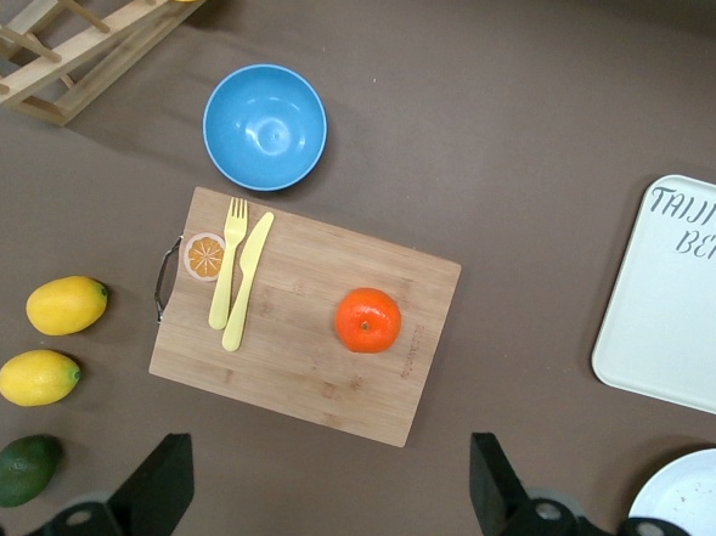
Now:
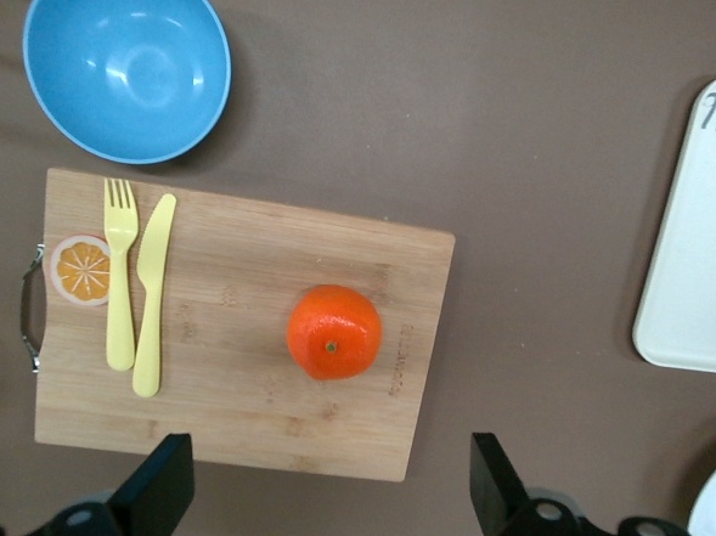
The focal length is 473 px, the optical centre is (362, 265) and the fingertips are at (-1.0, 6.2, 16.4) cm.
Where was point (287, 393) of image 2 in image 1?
[327, 363]
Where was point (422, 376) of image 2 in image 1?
[427, 366]
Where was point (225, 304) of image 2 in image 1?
[294, 293]
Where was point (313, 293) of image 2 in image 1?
[356, 290]
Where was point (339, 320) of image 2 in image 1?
[373, 309]
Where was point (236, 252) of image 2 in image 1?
[308, 257]
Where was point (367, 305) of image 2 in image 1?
[394, 304]
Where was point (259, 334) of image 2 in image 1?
[314, 317]
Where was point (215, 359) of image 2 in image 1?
[281, 331]
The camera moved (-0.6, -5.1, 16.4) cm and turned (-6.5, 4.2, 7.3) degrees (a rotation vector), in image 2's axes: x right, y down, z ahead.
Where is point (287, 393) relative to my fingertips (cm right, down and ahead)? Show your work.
Same point in image 1: (327, 363)
Lens distortion: small
Without the rotation = (327, 363) rotated by (6.5, -4.2, -7.3) degrees = (302, 314)
Parallax in y = 314 − 393 = -79 px
Pixels from centre = 314 − 265 = 49 px
Depth = (focal length × move down − pixels from centre × move ahead) ÷ parallax = (473 × (-5.1) − 49 × 16.4) ÷ (-79) = (-2412.3 − 803.6) ÷ (-79) = -3215.9 ÷ (-79) = 40.7 cm
Right of the camera = (x − centre x) × depth ÷ focal length = (287 − 362) × 40.7 ÷ 473 = -6.5 cm
Down from the camera = (y − centre y) × depth ÷ focal length = (393 − 265) × 40.7 ÷ 473 = 11.0 cm
From the fingertips = (right, down, depth) − fingertips = (-6.5, 11.0, 40.7) − (-1.0, 6.2, 16.4) = (-5.5, 4.8, 24.3) cm
Would the fingertips close on that exact spot? no
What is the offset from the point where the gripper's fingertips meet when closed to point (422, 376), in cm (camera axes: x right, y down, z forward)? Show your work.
Same point in image 1: (427, 366)
Lens distortion: small
Without the rotation = (427, 366) rotated by (6.5, -4.2, -7.3) degrees = (400, 304)
Parallax in y = 304 − 376 = -72 px
Pixels from centre = 304 − 265 = 39 px
Depth = (focal length × move down − pixels from centre × move ahead) ÷ parallax = (473 × (-5.1) − 39 × 16.4) ÷ (-72) = (-2412.3 − 639.6) ÷ (-72) = -3051.9 ÷ (-72) = 42.4 cm
Right of the camera = (x − centre x) × depth ÷ focal length = (422 − 362) × 42.4 ÷ 473 = 5.4 cm
Down from the camera = (y − centre y) × depth ÷ focal length = (376 − 265) × 42.4 ÷ 473 = 10.0 cm
From the fingertips = (right, down, depth) − fingertips = (5.4, 10.0, 42.4) − (-1.0, 6.2, 16.4) = (6.4, 3.8, 26.0) cm
Would the fingertips close on that exact spot? no
